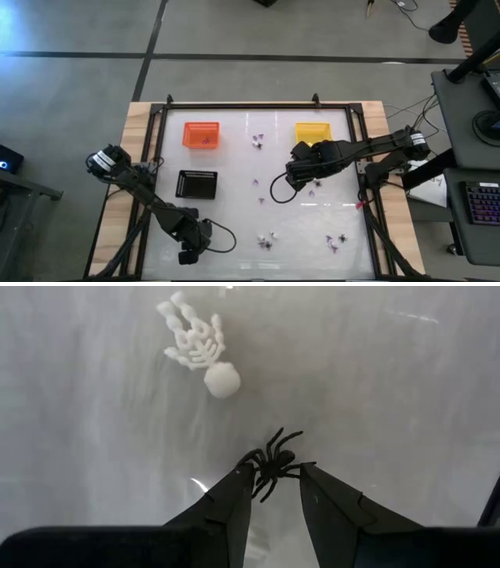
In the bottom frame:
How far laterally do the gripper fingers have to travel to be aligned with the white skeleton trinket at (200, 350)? 2.6 centimeters to the left
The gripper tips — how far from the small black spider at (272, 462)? 0.7 centimeters
